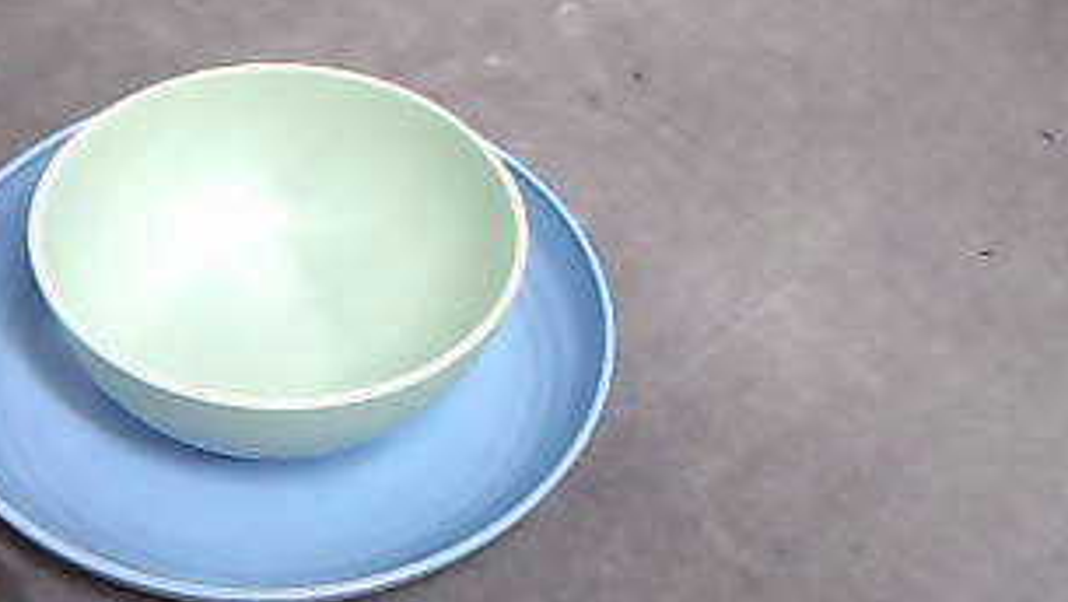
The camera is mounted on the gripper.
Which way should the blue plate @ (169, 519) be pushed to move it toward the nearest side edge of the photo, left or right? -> left
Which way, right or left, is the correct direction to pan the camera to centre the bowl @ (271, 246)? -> left
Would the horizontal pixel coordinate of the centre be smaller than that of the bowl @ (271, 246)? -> no
